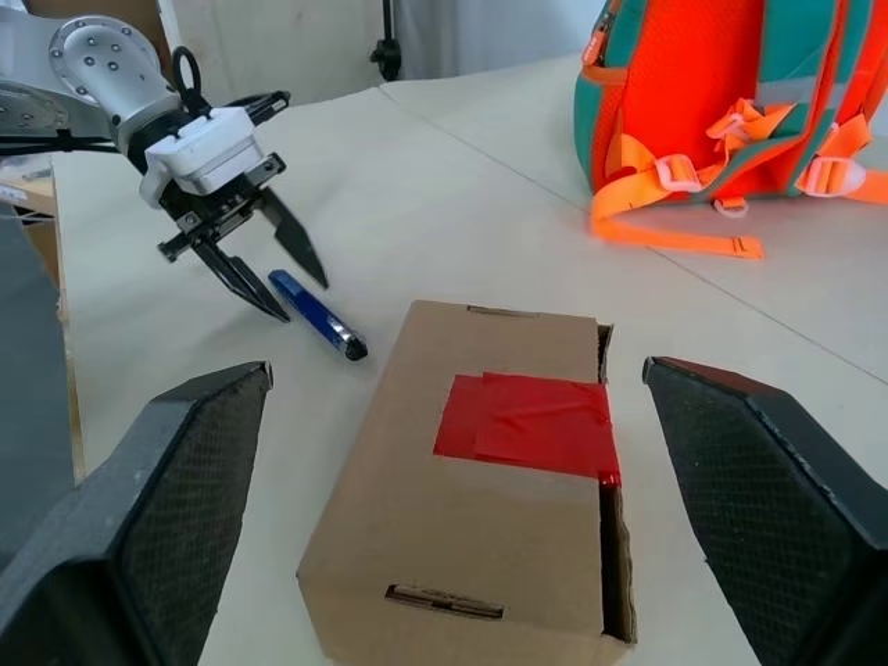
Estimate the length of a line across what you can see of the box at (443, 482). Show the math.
Real size ≈ 9.3 cm
Edges: (337, 482), (619, 482)
Size in the image = 619 − 337 = 282 px
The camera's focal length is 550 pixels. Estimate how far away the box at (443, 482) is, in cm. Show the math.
Depth = focal length × real size / size in the image = 550 × 9.3 / 282 = 18.1 cm
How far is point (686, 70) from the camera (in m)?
0.39
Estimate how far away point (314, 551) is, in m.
0.16
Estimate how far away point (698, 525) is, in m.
0.09
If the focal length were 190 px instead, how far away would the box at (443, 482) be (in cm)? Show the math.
Depth = focal length × real size / size in the image = 190 × 9.3 / 282 = 6.3 cm
